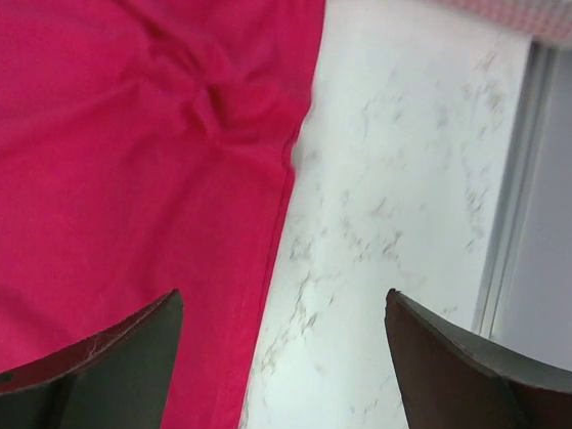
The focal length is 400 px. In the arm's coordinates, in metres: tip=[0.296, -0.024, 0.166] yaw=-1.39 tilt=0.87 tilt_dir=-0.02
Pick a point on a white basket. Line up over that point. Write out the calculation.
White basket: at (561, 23)
Spot straight below the gripper: (236, 271)
Gap right in the image ≈ 0.246 m
Gap up in the image ≈ 0.190 m
Image right, in the arm's axes = (cos(yaw), sin(yaw)) = (cos(-1.39), sin(-1.39)) = (0.180, -0.984)
Image up, in the arm's axes = (-sin(yaw), cos(yaw)) = (0.984, 0.180)
Move = gap right · image right + gap up · image up = 0.246 · (0.180, -0.984) + 0.190 · (0.984, 0.180) = (0.231, -0.208) m
New position = tip + move = (0.296, -0.024) + (0.231, -0.208) = (0.527, -0.232) m
Length of the move = √(0.231² + (-0.208)²) = 0.311 m
Lined up before moving (within 0.02 m)? 0.311 ≥ 0.02, so no
